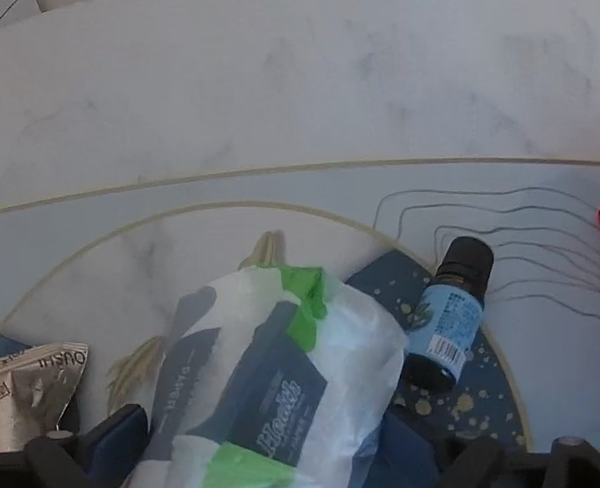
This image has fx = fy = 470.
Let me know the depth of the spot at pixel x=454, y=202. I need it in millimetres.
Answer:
That's 223 millimetres.
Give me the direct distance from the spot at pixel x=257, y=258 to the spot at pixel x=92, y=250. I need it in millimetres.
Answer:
85 millimetres or so.
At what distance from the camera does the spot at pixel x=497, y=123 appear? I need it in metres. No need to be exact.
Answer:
About 0.26 metres from the camera.
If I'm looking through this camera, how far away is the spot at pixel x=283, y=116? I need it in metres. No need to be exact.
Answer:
Maybe 0.27 metres.
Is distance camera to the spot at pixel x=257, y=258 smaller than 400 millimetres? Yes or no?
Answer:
yes
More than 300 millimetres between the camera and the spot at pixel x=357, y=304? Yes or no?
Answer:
no
